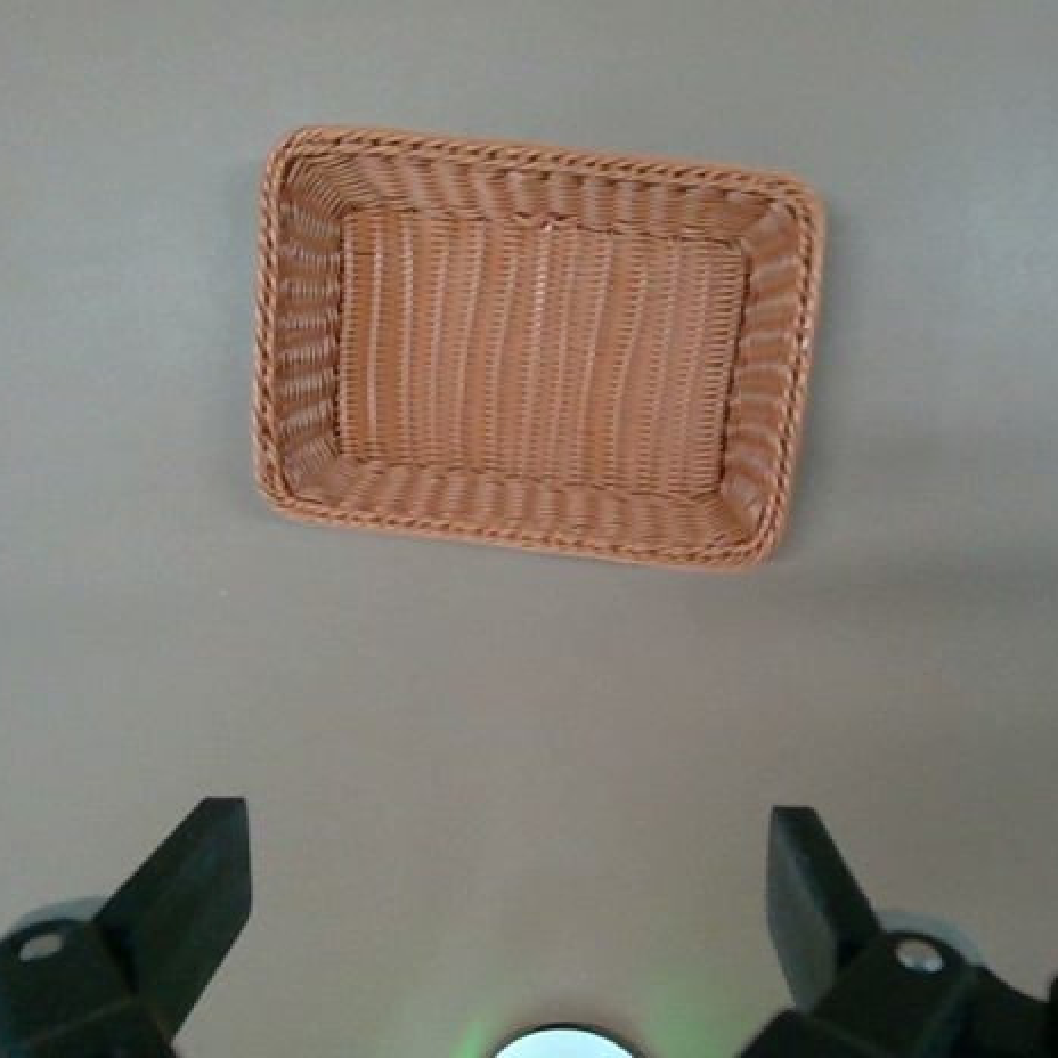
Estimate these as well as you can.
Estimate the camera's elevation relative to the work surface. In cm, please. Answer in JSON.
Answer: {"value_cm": 61.6}
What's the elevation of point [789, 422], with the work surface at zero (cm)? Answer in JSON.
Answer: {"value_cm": 6.1}
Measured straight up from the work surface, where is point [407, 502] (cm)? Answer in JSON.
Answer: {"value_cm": 4.1}
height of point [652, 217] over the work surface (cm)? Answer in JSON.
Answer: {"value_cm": 1.9}
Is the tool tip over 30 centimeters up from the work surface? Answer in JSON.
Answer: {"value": true}
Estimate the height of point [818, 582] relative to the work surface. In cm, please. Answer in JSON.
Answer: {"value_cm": 0.0}
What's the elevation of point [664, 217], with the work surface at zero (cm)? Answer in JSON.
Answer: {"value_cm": 2.0}
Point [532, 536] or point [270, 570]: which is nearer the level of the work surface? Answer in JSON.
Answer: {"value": "point [270, 570]"}
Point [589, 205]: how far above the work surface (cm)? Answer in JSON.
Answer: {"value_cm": 2.5}
